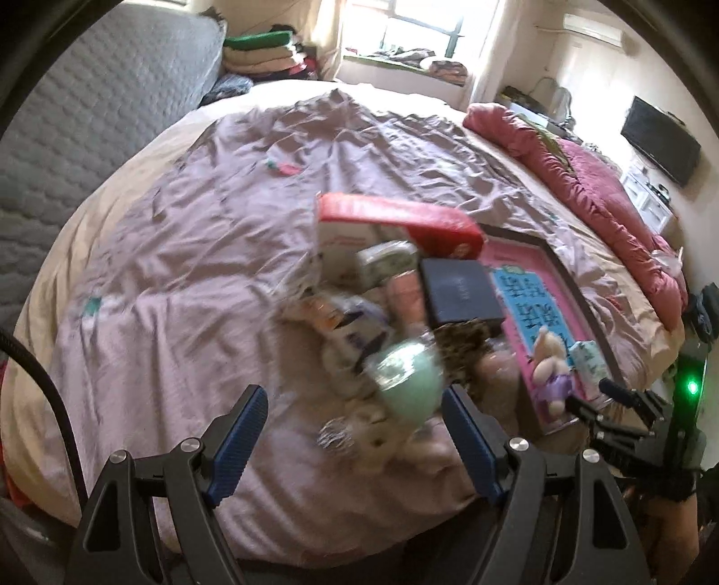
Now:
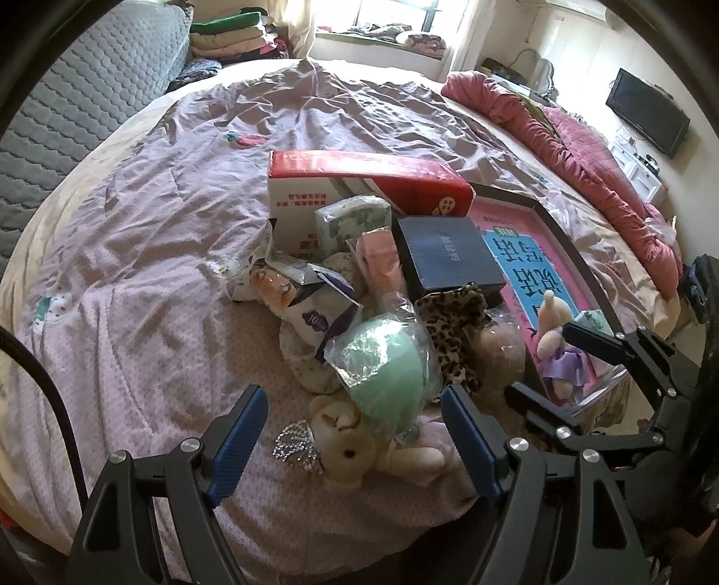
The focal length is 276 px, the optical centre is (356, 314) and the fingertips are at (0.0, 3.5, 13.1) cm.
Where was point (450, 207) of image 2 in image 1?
[465, 251]
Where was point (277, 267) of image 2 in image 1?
[324, 296]
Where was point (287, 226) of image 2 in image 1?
[332, 261]
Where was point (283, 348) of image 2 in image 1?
[325, 361]
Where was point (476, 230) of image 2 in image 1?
[485, 271]
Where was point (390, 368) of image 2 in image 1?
[412, 379]
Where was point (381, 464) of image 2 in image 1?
[401, 453]
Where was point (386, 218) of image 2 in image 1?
[412, 261]
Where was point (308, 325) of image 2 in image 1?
[349, 344]
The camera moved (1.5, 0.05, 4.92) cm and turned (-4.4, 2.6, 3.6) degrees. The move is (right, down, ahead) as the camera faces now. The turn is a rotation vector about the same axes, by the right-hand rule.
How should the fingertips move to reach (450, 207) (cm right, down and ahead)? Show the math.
Match in image 1: (465, 251)
Lens distortion: too large to triangulate
Estimated depth ≈ 22.1 cm
Right of the camera ≈ 8.3 cm
Down from the camera ≈ -9.4 cm
Offset = (right, down, depth) − fingertips = (8.3, -9.4, 22.1) − (0.0, 3.5, 13.1) = (8.3, -12.9, 9.0) cm
Would closing now pinch that exact spot? no
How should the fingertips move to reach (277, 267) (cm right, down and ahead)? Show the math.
Match in image 1: (324, 296)
Lens distortion: too large to triangulate
Estimated depth ≈ 17.9 cm
Right of the camera ≈ -5.4 cm
Down from the camera ≈ -3.2 cm
Offset = (right, down, depth) − fingertips = (-5.4, -3.2, 17.9) − (0.0, 3.5, 13.1) = (-5.4, -6.7, 4.8) cm
Would closing now pinch that exact spot? no
